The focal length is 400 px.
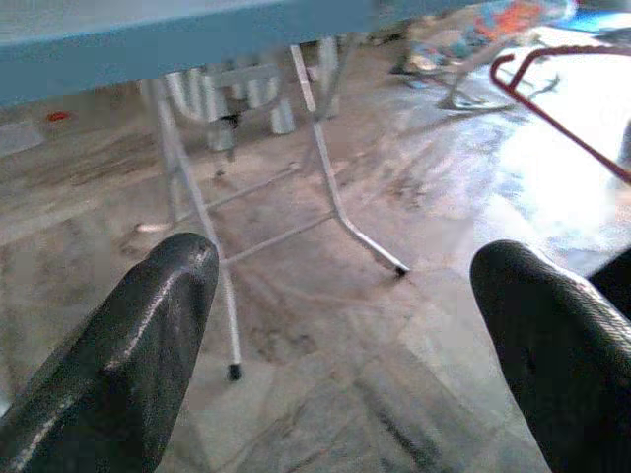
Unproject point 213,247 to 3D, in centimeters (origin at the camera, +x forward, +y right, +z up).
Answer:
(9.8, -2.6, -0.4)

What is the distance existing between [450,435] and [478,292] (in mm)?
815

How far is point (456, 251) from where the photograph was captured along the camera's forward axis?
3.650 feet

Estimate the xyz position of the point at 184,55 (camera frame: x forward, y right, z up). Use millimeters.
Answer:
(313, -106, 139)

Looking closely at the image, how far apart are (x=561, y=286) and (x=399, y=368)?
0.862m

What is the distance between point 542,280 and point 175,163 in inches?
32.25

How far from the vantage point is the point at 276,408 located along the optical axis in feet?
2.679

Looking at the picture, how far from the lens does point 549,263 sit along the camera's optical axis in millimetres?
80

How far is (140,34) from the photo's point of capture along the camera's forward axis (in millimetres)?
283

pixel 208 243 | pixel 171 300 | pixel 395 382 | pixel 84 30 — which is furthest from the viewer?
pixel 395 382

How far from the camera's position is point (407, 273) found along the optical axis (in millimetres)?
1056

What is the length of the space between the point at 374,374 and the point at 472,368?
0.715 feet

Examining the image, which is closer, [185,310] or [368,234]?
[185,310]

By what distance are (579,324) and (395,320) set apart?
0.923 m

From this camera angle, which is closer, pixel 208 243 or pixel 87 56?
pixel 208 243

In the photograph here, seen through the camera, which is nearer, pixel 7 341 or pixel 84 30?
pixel 84 30

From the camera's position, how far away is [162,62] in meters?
0.307

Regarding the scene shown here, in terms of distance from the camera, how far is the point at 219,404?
823 millimetres

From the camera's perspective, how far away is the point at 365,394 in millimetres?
834

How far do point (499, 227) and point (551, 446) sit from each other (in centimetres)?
121.9

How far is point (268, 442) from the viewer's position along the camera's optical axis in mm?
775

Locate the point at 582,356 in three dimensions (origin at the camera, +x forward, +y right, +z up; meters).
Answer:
(0.062, 0.041, -0.019)

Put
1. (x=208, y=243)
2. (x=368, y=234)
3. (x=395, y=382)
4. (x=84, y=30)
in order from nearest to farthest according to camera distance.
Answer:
1. (x=208, y=243)
2. (x=84, y=30)
3. (x=395, y=382)
4. (x=368, y=234)
